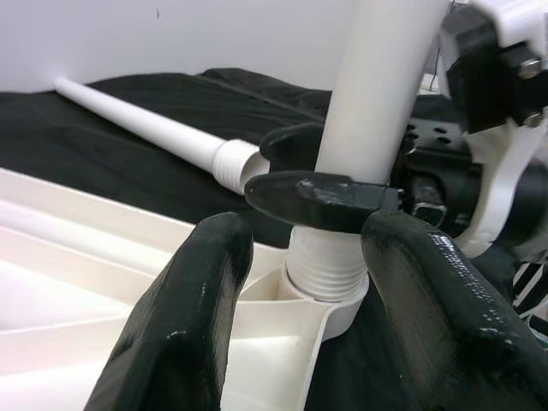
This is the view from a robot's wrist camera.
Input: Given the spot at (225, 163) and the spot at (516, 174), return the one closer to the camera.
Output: Between the spot at (225, 163) and the spot at (516, 174), the one closer to the camera is the spot at (516, 174).
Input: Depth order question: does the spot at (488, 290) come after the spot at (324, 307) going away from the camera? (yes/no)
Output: no
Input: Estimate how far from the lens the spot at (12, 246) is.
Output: The scene depth at the spot at (12, 246) is 23 centimetres.
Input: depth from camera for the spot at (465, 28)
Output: The spot at (465, 28) is at a depth of 12 centimetres.
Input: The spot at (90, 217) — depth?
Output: In this image, the depth of the spot at (90, 217) is roughly 29 centimetres.
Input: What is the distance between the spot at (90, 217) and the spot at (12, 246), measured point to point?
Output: The straight-line distance between the spot at (90, 217) and the spot at (12, 246) is 6 centimetres.
